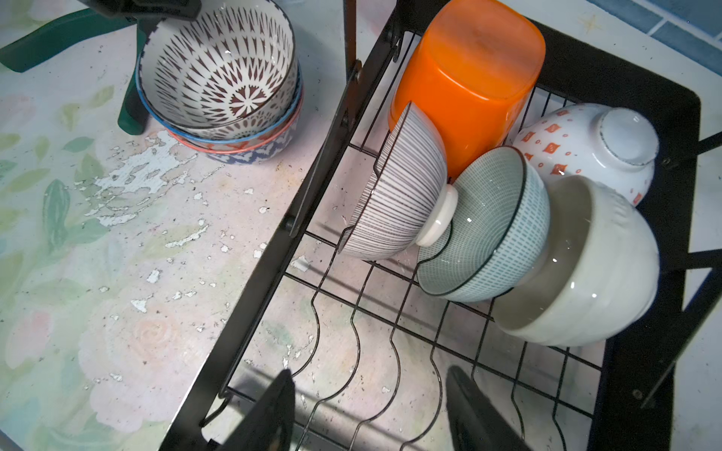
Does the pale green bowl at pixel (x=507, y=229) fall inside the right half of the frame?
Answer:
yes
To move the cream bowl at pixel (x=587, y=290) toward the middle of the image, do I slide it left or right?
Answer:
left
